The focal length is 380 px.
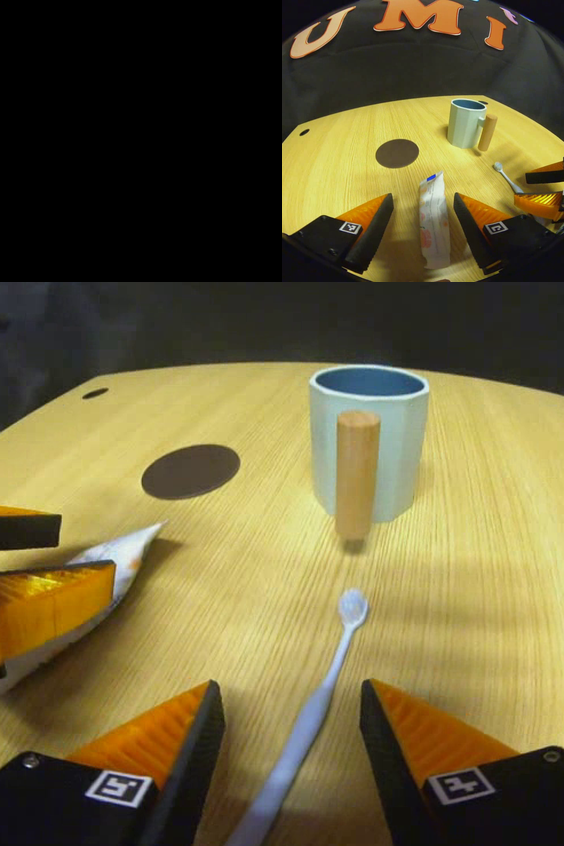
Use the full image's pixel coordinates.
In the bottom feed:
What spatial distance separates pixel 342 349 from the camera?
496 mm

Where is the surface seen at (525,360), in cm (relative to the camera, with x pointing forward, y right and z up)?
(38.8, 38.1, 34.5)

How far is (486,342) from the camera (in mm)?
393

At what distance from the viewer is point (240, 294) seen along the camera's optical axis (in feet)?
1.431

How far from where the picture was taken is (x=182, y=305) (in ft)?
1.519

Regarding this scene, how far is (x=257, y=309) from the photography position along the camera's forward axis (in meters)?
0.461

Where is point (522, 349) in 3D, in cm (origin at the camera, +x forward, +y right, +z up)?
(37.3, 36.8, 35.9)

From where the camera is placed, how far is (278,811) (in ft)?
0.439

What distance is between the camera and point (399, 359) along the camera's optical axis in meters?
0.481

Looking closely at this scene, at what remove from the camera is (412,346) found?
451mm

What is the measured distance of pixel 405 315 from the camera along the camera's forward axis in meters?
0.406
